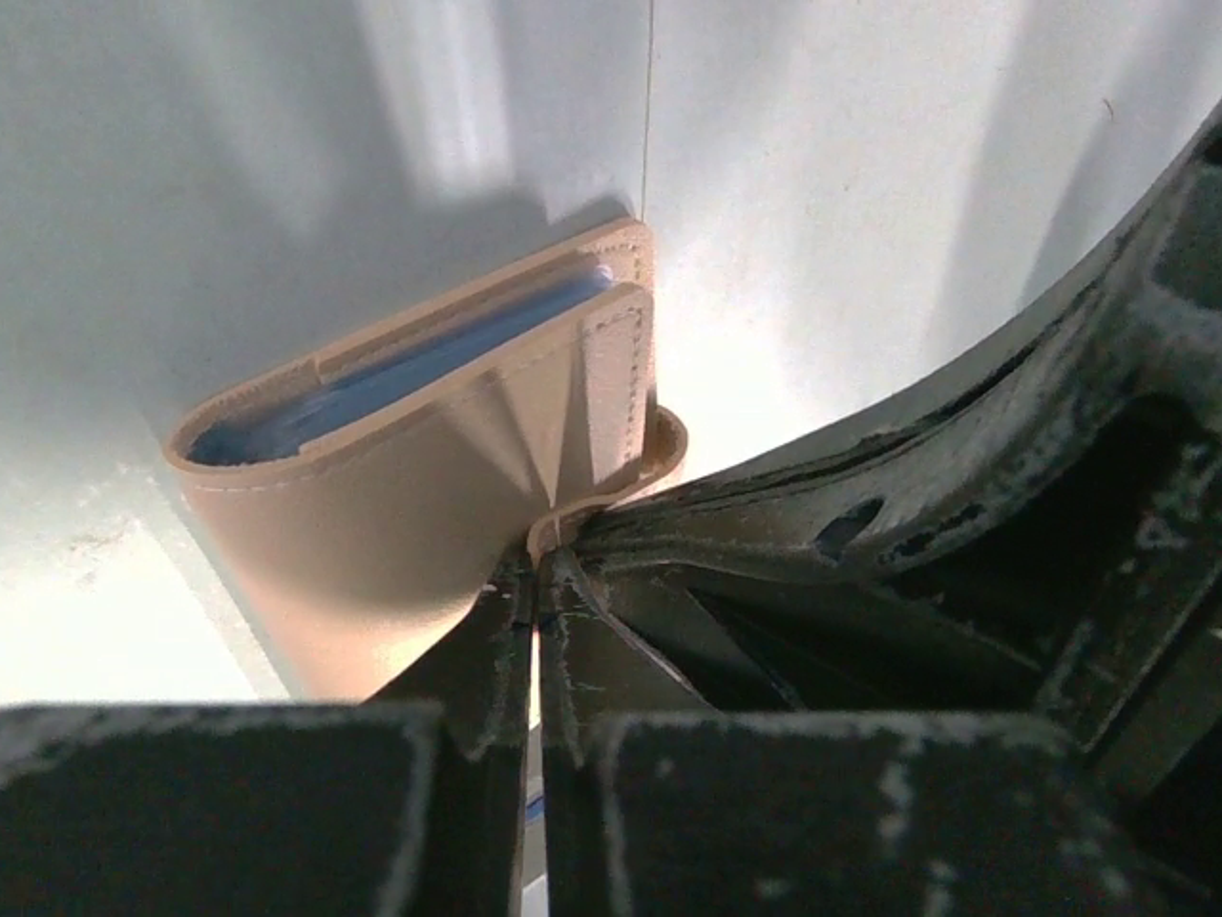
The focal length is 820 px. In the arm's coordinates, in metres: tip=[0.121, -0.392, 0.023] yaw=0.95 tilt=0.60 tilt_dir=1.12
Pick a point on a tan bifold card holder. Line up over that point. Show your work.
Tan bifold card holder: pixel (430, 447)
Where the gripper would land: (488, 507)
Error right in the picture: about -0.015 m
Error up in the picture: about 0.033 m
Picture right, in the arm's axes = (cos(yaw), sin(yaw)) = (cos(0.95), sin(0.95)) = (0.582, 0.813)
Picture up, in the arm's axes = (-sin(yaw), cos(yaw)) = (-0.813, 0.582)
Move = error right * picture right + error up * picture up = -0.015 * (0.582, 0.813) + 0.033 * (-0.813, 0.582) = (-0.036, 0.007) m
Target = tip + move = (0.121, -0.392) + (-0.036, 0.007) = (0.085, -0.385) m
Length of the move = sqrt((-0.036)^2 + 0.007^2) = 0.037 m
Lined up already (within 0.02 m)? 0.037 >= 0.02, so no
